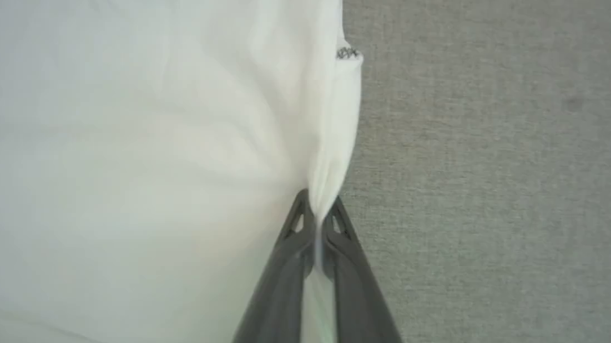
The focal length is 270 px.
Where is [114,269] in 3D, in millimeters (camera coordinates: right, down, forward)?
(-79, 41, 112)

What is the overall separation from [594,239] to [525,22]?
4.03 inches

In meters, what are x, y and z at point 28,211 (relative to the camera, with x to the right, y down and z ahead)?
(-0.115, 0.017, 0.110)

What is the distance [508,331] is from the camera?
0.113 meters

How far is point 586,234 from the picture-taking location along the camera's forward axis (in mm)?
116

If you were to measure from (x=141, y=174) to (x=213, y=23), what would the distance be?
69mm

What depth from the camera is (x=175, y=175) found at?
0.369ft

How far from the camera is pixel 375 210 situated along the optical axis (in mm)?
113

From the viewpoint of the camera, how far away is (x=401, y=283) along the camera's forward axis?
112 millimetres

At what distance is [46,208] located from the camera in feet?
0.362

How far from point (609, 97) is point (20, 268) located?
27.3 cm

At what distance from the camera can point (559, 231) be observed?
116 millimetres

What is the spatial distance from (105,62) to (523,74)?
0.587ft

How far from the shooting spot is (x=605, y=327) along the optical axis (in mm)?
113

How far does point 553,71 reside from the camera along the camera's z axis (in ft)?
0.393

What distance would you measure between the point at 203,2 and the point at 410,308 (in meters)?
0.152

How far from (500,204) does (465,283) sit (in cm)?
3.6

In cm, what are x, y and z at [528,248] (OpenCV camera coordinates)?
(9.6, 3.3, 11.5)
